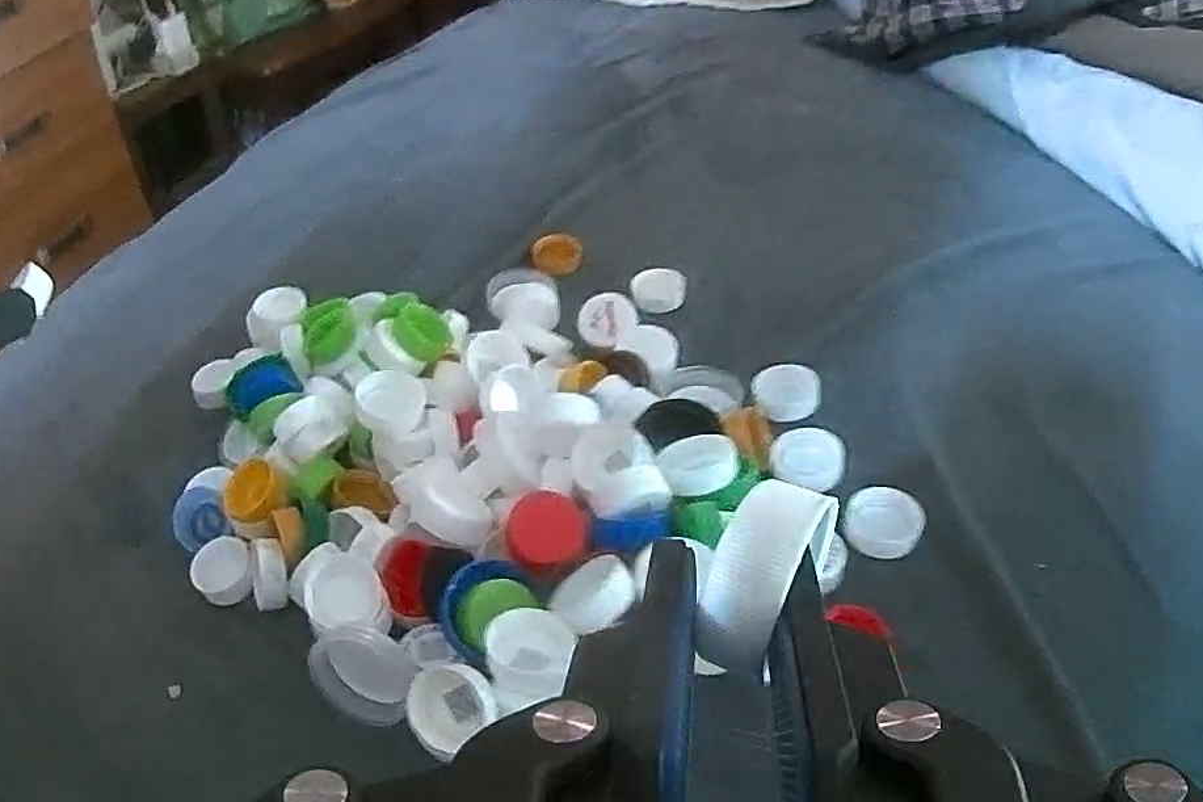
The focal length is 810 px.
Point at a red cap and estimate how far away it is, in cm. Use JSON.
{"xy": [543, 534], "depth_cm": 28.7}
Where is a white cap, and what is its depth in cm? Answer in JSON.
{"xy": [886, 523], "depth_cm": 33.2}
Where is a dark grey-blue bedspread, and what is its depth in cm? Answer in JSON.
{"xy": [1148, 492], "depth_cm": 35.6}
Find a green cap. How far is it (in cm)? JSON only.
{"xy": [492, 599], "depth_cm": 26.6}
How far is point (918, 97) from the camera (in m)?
0.720
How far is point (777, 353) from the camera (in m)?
0.432
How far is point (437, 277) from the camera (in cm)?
48.4
